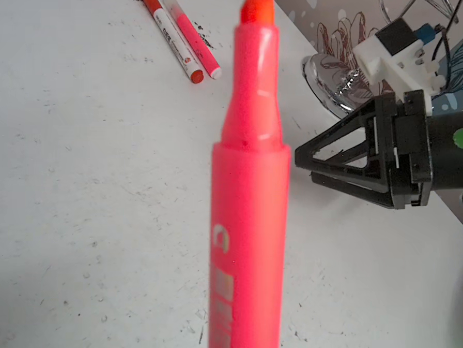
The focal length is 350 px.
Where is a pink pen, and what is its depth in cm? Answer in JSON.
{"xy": [248, 252], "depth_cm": 6.1}
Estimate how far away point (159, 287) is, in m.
0.250
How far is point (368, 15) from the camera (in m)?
0.651
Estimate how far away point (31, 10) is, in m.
0.337
